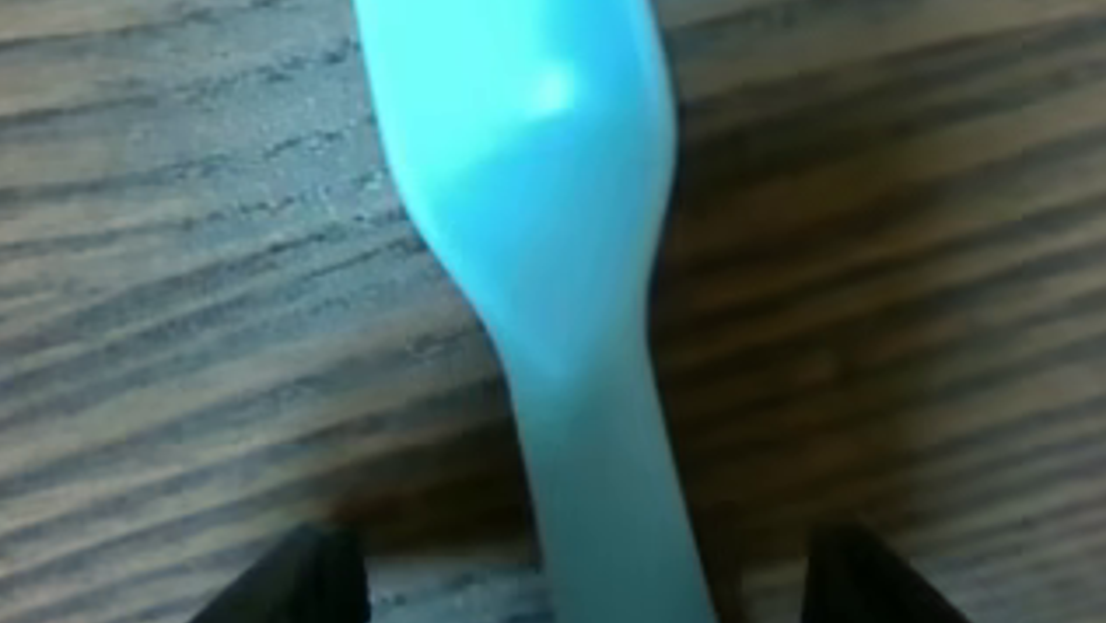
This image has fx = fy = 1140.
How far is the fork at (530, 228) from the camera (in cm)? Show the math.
True size ≈ 2.1 cm
Edge pixels: (431, 251), (667, 198)
Size in the image = sqrt((667 - 431)^2 + (251 - 198)^2) = 242 px
Depth = focal length * true size / size in the image = 1140 * 2.1 / 242 = 9.9 cm
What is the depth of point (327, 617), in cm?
8.7
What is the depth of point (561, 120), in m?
0.10
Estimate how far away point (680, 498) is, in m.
0.11
